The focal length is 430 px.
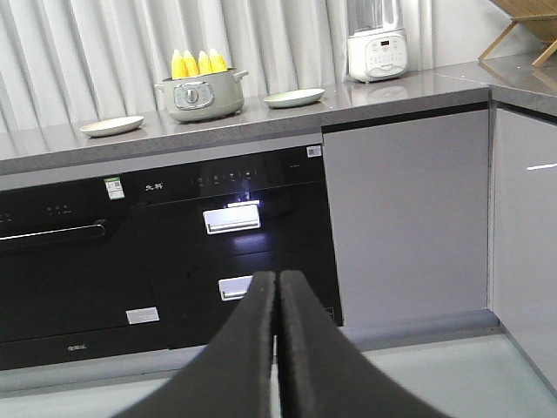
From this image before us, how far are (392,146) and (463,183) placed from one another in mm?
240

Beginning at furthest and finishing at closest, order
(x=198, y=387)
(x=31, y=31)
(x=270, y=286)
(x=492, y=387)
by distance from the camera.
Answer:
1. (x=31, y=31)
2. (x=492, y=387)
3. (x=270, y=286)
4. (x=198, y=387)

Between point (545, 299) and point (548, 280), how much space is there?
0.06 metres

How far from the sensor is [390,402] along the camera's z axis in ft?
0.20

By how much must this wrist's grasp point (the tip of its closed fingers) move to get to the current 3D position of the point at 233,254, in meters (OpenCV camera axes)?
(-0.139, 0.155, 1.232)

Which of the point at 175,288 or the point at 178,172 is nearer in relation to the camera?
the point at 178,172

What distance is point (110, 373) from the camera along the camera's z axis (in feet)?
4.97

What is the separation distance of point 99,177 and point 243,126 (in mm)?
447

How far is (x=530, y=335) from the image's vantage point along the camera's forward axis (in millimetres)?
1156

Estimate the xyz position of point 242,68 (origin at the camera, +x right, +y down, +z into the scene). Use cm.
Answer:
(-14.7, -52.6, 178.2)

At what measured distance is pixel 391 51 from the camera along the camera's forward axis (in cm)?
154.4

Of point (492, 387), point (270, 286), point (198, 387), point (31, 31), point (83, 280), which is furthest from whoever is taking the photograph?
point (31, 31)

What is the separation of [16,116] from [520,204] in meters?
1.90

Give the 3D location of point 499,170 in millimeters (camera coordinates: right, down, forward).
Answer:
(608, -71, 1195)

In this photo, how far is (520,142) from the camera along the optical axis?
107.3 centimetres

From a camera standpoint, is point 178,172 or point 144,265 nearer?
point 178,172

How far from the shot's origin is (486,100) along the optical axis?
3.847ft

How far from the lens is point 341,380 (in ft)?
0.22

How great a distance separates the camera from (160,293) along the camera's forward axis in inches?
55.04

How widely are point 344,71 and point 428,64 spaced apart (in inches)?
13.31

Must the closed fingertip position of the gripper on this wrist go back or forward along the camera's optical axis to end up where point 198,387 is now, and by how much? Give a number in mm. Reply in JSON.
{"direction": "back", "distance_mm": 56}

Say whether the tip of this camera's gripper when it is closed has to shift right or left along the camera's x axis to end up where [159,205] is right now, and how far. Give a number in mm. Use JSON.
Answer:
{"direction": "left", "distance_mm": 353}

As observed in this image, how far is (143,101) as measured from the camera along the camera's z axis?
5.947ft

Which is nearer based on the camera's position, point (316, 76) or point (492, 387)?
point (492, 387)

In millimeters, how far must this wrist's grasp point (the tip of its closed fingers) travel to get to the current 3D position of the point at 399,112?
1145

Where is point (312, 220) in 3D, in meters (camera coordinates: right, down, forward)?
(0.104, 0.076, 1.314)

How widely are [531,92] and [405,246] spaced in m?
0.56
